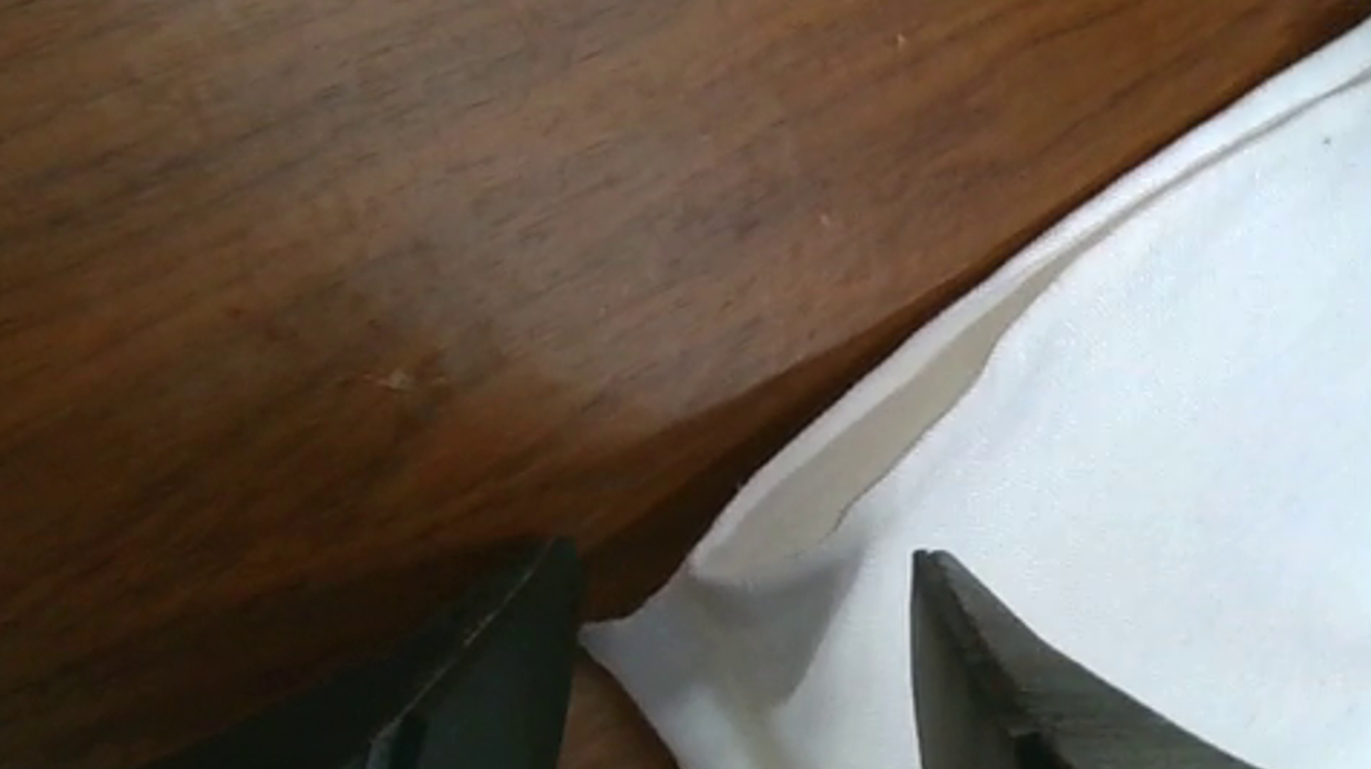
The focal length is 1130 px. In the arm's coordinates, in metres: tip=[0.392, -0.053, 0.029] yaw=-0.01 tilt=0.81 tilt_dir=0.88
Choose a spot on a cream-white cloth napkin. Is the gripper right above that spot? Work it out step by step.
Cream-white cloth napkin: pixel (1208, 433)
Spot straight below the gripper: (675, 527)
Gap right in the picture ≈ 0.125 m
Gap up in the picture ≈ -0.005 m, after correcting for the viewing angle (in raw pixels, the point is above the landing spot)
Picture right, in the arm's axes = (cos(yaw), sin(yaw)) = (cos(-0.01), sin(-0.01)) = (1.000, -0.010)
Picture up, in the arm's axes = (-sin(yaw), cos(yaw)) = (0.010, 1.000)
Move = gap right * picture right + gap up * picture up = 0.125 * (1.000, -0.010) + (-0.005) * (0.010, 1.000) = (0.125, -0.006) m
New position = tip + move = (0.392, -0.053) + (0.125, -0.006) = (0.517, -0.059) m
Length of the move = sqrt(0.125^2 + (-0.006)^2) = 0.125 m
Lined up (within 0.02 m)? 0.125 >= 0.02, so no
